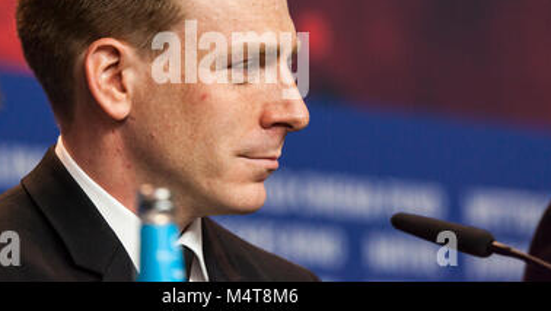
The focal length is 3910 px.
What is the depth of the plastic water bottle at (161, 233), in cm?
231.8
